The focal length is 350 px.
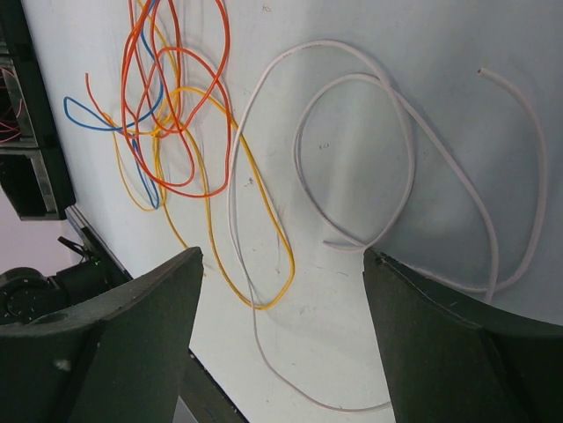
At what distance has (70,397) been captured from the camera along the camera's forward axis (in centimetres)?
6.2

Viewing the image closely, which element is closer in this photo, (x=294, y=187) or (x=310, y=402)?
(x=294, y=187)

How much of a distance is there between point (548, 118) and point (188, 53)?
174 millimetres

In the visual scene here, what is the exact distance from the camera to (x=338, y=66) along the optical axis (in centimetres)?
13.2

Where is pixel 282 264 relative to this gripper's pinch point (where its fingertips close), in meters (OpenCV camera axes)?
(0.000, 0.012, 0.050)

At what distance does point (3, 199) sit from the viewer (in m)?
0.654

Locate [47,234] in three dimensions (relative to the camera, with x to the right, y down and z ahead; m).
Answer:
(-0.525, 0.045, 0.752)

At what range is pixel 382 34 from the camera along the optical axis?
0.116 m

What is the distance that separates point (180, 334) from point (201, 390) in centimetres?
31.9

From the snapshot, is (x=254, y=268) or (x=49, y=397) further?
(x=254, y=268)

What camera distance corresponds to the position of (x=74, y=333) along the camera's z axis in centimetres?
6.0

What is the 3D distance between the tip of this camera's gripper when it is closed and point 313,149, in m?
0.048

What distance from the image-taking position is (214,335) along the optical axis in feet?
1.021

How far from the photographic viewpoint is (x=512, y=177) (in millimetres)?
101

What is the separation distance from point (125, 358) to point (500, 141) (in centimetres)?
11.6

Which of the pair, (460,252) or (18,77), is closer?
(460,252)

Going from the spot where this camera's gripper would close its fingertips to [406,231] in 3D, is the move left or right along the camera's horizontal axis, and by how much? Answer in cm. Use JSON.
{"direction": "right", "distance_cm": 4.8}

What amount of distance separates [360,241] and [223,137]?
10.3cm

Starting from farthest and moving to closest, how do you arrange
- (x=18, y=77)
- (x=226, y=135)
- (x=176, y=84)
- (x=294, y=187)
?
1. (x=18, y=77)
2. (x=176, y=84)
3. (x=226, y=135)
4. (x=294, y=187)

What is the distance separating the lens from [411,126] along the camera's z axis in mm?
119

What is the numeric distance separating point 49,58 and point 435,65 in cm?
48.2

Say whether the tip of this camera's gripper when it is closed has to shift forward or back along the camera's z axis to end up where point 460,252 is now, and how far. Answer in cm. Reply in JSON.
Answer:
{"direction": "back", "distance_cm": 2.9}

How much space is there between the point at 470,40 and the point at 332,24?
0.169 ft

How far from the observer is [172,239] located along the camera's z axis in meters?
0.311

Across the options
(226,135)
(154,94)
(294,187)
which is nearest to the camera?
(294,187)

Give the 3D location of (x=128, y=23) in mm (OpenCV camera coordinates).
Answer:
(-112, -136, 243)

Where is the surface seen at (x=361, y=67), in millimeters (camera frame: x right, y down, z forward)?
(28, -54, 125)
